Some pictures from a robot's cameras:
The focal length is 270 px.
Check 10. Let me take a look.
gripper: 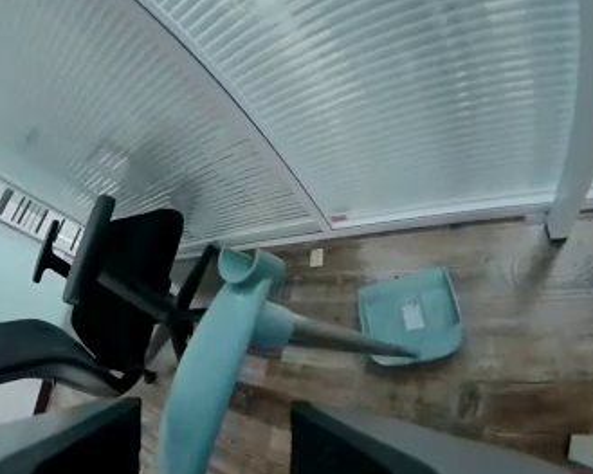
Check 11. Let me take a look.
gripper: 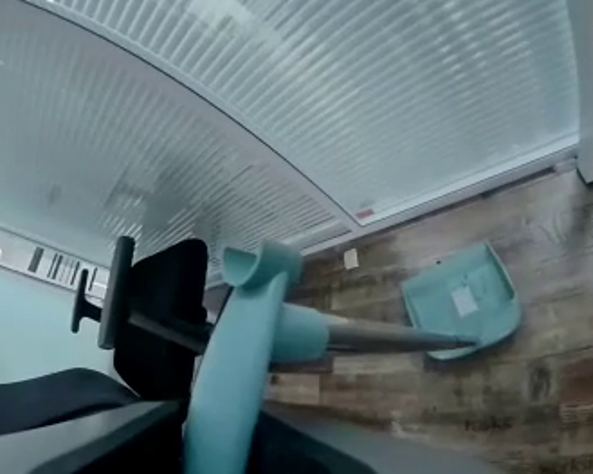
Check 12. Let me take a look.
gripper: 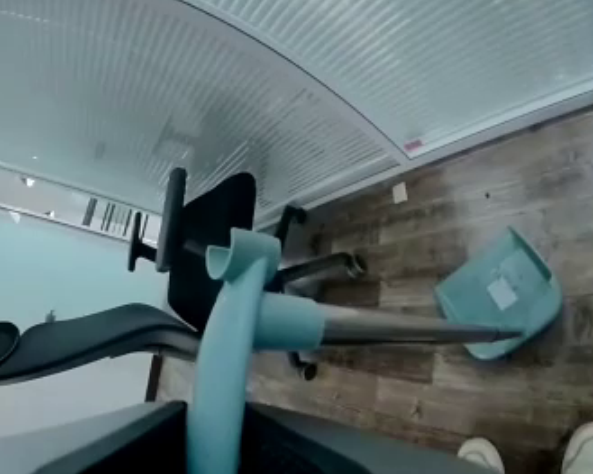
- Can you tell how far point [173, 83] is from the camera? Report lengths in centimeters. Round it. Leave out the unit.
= 62
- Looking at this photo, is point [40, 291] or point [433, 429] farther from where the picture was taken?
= point [40, 291]
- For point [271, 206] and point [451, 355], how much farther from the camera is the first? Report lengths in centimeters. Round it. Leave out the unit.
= 64
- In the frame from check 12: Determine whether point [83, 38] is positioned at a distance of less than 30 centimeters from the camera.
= no
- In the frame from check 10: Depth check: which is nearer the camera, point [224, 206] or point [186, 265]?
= point [224, 206]
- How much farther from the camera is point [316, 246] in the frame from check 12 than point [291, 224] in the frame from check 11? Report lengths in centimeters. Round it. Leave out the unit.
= 17
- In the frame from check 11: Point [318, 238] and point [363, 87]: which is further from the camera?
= point [318, 238]
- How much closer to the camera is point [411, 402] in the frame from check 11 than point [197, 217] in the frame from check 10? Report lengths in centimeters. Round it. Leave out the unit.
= 40
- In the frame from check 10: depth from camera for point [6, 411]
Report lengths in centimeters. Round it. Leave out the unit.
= 92
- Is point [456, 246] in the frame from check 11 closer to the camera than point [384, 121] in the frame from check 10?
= no
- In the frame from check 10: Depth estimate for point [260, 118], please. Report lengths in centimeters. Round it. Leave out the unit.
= 58
